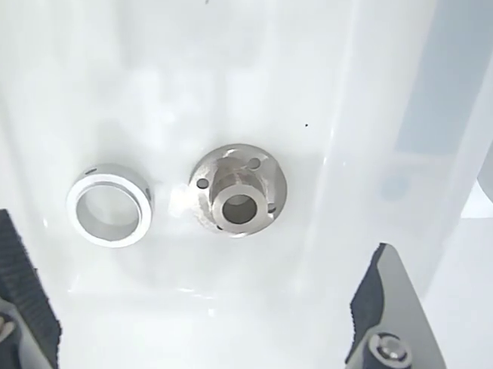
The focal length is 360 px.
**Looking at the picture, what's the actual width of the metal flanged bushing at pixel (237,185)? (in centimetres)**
around 5.2 centimetres

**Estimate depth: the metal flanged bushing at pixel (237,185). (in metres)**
around 0.184 metres

